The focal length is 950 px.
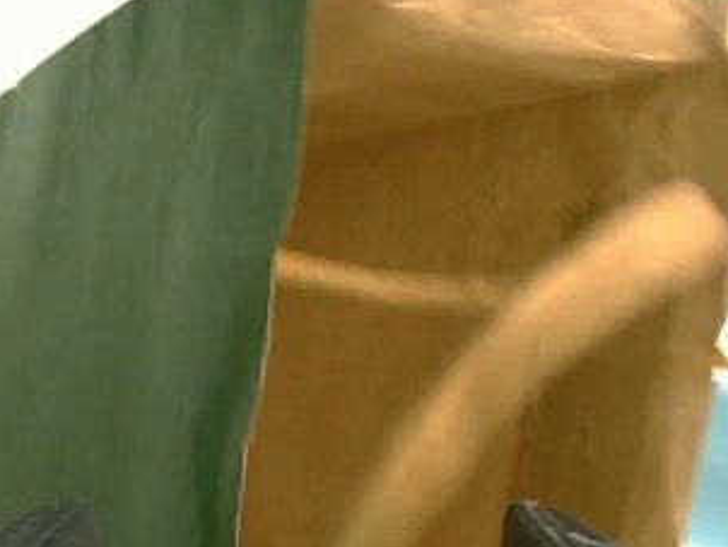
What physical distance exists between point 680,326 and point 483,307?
72 mm

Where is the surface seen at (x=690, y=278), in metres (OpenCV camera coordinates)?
(0.079, 0.002, 0.236)

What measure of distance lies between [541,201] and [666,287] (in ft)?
0.180

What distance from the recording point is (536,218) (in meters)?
0.284

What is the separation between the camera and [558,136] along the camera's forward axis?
0.908 ft

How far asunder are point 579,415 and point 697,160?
73mm

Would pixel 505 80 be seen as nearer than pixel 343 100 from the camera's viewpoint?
Yes

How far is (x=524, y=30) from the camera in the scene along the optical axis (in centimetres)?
22.9

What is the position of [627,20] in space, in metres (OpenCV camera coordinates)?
(0.062, -0.060, 0.234)

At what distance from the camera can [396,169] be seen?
0.325m

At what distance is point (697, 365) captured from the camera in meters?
0.235

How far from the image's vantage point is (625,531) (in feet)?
0.794

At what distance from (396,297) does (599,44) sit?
0.115 meters

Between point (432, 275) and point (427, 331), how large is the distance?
0.71 inches

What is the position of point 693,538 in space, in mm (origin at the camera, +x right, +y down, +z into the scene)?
(193, 156, 558)

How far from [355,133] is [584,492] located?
0.143m

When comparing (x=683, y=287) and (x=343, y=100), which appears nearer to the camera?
(x=683, y=287)

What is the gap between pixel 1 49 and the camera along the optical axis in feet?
1.295

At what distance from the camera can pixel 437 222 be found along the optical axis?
0.311 m

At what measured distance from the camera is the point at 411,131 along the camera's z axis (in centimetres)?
31.6
